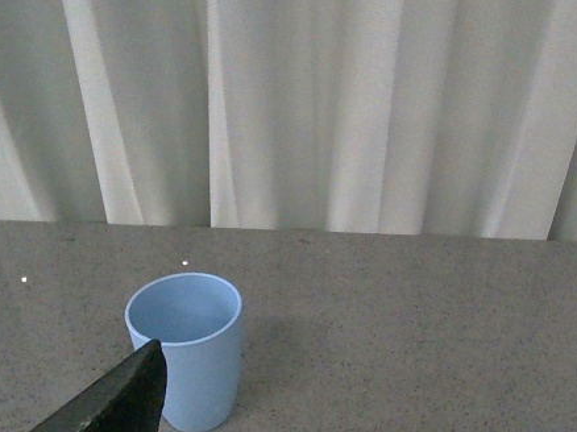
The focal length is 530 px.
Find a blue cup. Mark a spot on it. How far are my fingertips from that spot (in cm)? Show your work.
Where the fingertips would meet: pixel (377, 360), depth ≈ 10.2 cm
Blue cup: pixel (190, 311), depth ≈ 41.7 cm
Forward = object depth - fingertip depth = 41.7 - 10.2 = 31.5 cm
Right of the fingertips ≈ -12.1 cm
Down from the fingertips ≈ 2.7 cm
Straight-line distance = √(forward² + right² + down²) = √(31.5² + (-12.1)² + 2.7²) = 33.9 cm
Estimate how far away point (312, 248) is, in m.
0.65
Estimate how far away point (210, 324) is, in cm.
42.2
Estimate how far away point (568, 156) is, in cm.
60.7
